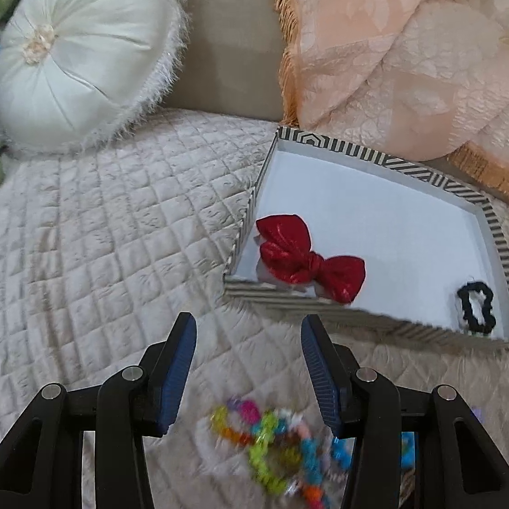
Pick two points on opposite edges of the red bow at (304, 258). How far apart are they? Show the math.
Actual size ~ 10.8 cm
Edge pixels: (256, 226), (357, 294)
Apparent size = sqrt((357 - 256)**2 + (294 - 226)**2) = 122 px
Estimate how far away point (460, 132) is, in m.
0.300
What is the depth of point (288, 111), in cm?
40.1
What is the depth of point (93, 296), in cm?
22.6
